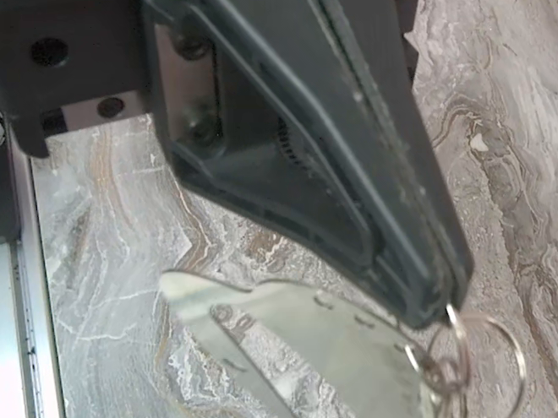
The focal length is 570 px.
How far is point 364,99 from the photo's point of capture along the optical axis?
9.5cm

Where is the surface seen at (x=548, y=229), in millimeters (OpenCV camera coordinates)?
(257, 20, 505)

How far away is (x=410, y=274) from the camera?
0.287 feet

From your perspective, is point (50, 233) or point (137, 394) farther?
point (50, 233)

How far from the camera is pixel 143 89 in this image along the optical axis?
14.0cm

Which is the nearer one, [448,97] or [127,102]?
[127,102]

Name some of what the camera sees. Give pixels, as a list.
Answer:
- keyring [315, 354]

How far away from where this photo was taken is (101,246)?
0.505m

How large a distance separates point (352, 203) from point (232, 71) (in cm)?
4.2

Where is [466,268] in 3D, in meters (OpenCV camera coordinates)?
(0.029, 0.009, 0.086)

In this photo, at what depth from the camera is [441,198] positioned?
88 millimetres

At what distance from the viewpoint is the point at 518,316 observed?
18.37 inches

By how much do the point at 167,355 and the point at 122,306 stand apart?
1.99 inches

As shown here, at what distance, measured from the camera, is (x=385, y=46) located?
0.322 ft

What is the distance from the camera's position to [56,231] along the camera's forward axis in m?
0.511

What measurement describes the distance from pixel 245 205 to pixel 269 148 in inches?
0.58

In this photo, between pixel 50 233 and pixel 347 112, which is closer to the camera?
pixel 347 112
